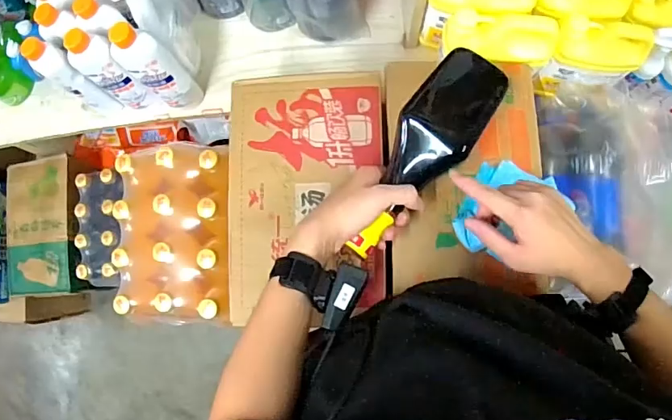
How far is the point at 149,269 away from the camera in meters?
0.750

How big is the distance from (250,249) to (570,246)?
356 mm

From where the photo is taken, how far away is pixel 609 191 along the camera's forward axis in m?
0.684

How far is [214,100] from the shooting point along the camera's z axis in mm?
780

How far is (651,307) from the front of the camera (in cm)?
38.8

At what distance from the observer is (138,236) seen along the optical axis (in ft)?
2.461

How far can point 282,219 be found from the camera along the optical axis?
581 millimetres

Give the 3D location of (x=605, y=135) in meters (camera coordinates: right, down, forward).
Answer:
(0.389, -0.117, 0.640)

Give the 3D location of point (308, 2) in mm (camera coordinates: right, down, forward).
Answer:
(-41, -303, 675)

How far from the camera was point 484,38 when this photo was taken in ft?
1.884

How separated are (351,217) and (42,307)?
101.7 centimetres

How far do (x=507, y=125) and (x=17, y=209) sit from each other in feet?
3.198

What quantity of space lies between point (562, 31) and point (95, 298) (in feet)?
4.571

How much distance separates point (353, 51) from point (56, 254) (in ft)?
2.361

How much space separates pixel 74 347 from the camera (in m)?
1.331

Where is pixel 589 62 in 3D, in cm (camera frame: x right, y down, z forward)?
(34.7, -21.3, 60.4)

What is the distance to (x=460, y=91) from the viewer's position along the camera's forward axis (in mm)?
515

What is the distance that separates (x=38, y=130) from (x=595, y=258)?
89.4 centimetres
